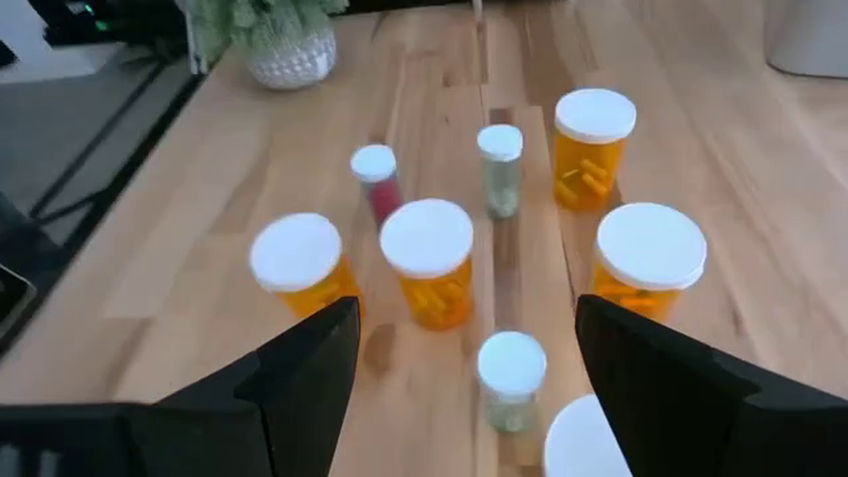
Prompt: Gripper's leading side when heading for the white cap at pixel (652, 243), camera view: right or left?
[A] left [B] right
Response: B

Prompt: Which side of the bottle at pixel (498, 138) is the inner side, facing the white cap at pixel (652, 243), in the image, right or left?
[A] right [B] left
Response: A

